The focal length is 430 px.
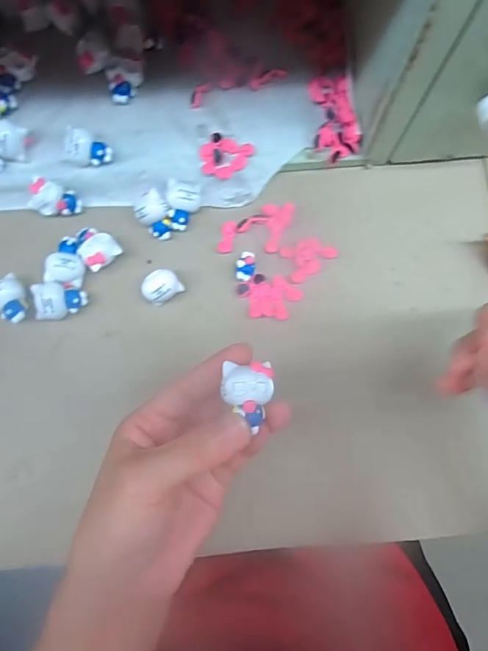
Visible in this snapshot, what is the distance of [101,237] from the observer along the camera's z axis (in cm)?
30.9

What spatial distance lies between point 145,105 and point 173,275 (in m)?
0.133

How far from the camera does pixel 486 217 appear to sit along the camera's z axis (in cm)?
33.2

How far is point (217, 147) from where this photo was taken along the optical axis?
320 mm

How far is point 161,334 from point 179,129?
154 millimetres

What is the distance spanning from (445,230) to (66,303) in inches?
11.09

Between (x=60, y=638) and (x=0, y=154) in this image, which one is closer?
(x=60, y=638)

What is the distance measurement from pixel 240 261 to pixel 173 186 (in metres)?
0.074

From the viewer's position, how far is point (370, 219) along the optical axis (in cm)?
32.4

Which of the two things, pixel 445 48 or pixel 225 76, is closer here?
pixel 445 48

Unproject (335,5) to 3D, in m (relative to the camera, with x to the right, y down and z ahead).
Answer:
(0.071, -0.249, 0.338)

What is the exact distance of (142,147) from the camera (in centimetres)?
32.4

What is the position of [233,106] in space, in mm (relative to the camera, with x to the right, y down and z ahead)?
(-8, -164, 327)

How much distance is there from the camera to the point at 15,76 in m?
0.318

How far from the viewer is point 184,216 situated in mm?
319

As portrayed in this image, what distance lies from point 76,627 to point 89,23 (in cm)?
39.6

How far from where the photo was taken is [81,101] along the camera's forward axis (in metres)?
0.323

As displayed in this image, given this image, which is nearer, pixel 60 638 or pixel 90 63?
pixel 60 638

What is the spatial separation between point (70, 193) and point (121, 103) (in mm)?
77

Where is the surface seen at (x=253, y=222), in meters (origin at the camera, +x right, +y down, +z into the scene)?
(0.007, -0.077, 0.326)

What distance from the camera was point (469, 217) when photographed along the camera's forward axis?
32.9 centimetres
